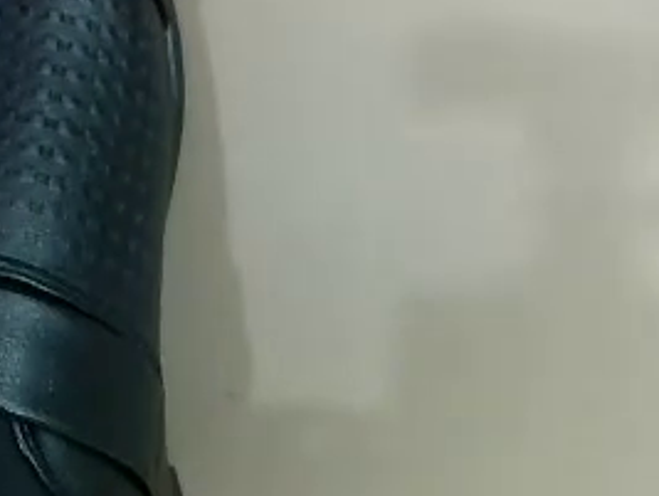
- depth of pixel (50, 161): 167 mm
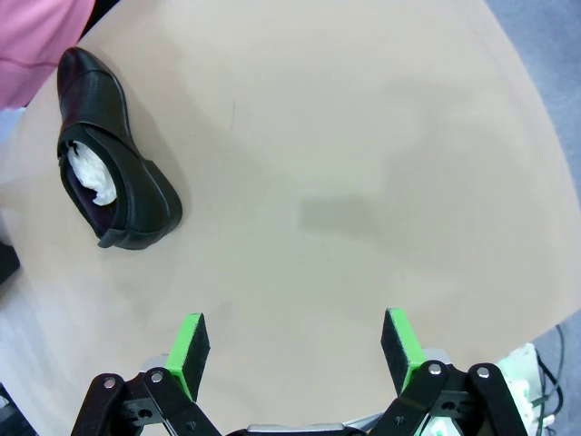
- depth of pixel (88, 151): 268 mm
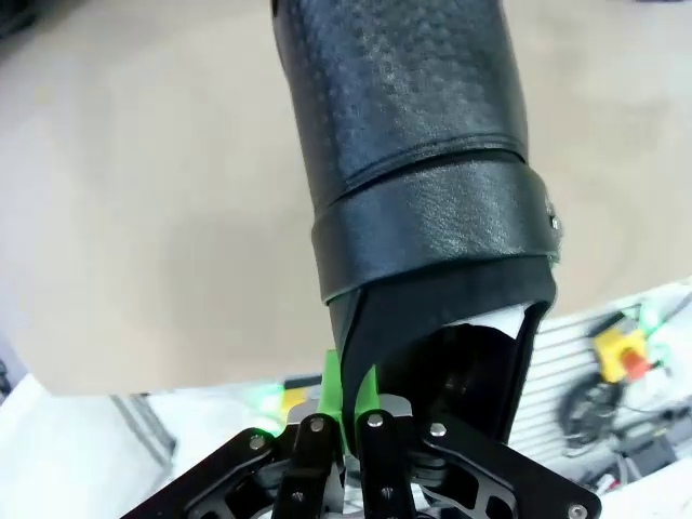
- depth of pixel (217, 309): 350 mm
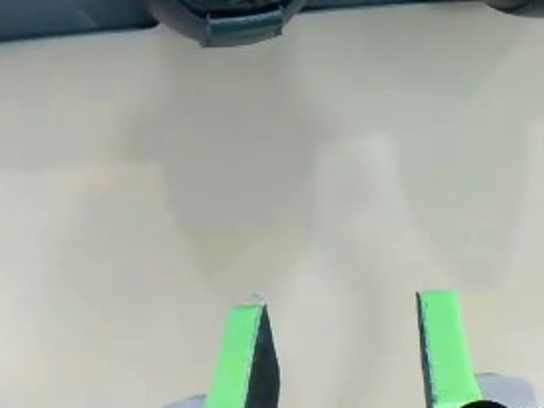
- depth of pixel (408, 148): 378 mm
